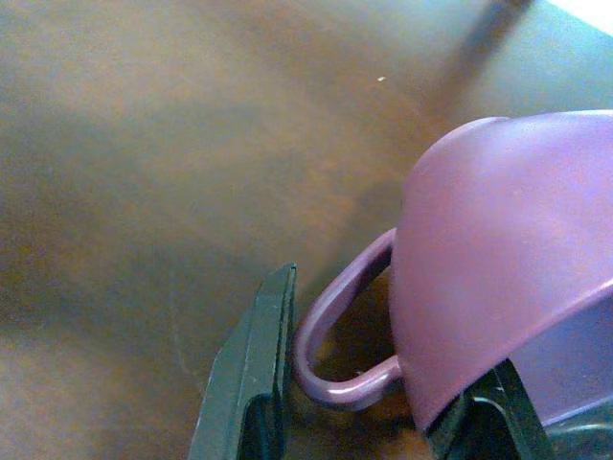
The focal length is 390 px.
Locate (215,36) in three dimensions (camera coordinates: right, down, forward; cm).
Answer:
(-4.7, -9.7, 20.0)

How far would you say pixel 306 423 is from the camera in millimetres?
94

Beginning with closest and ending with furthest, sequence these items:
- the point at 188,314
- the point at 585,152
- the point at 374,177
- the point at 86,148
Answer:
the point at 585,152 < the point at 188,314 < the point at 86,148 < the point at 374,177

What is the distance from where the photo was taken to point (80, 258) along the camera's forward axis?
108 millimetres

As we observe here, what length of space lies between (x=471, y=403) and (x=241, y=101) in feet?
0.489

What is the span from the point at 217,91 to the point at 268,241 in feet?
0.274

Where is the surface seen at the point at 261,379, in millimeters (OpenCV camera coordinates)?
(-8, 27, 68)

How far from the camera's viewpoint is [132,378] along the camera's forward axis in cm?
9.3

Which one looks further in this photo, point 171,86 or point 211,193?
point 171,86

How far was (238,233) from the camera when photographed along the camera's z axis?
0.416ft

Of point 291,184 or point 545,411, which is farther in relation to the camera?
point 291,184

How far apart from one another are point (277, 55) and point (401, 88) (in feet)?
0.236

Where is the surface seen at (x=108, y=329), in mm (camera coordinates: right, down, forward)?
(-50, 26, 98)

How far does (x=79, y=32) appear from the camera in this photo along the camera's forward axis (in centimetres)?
17.2

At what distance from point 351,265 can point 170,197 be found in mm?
67

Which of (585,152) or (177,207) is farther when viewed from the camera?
(177,207)

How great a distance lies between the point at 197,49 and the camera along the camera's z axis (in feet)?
0.620

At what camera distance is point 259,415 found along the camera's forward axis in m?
0.066

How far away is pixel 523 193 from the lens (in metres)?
0.067

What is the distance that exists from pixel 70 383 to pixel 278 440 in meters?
0.053

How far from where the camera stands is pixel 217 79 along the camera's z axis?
0.178m

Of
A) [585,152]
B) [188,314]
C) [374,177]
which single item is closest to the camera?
[585,152]

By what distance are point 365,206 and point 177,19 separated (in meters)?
0.142
